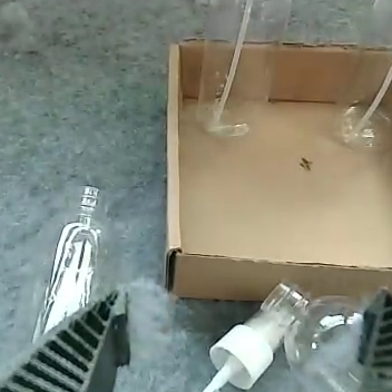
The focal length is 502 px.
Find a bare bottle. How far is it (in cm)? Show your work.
Position in the image: (69, 278)
Opposite edges: (53, 260), (105, 273)
Size in pixels = √((105 − 53)² + (273 − 260)²) = 54 px
Real size ≈ 2.8 cm
Depth = focal length × real size / size in pixels = 502 × 2.8 / 54 = 26.0 cm
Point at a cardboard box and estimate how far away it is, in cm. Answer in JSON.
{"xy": [175, 160], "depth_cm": 24.4}
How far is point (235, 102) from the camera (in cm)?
29.6
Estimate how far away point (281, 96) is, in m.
0.326
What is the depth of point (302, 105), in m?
0.327
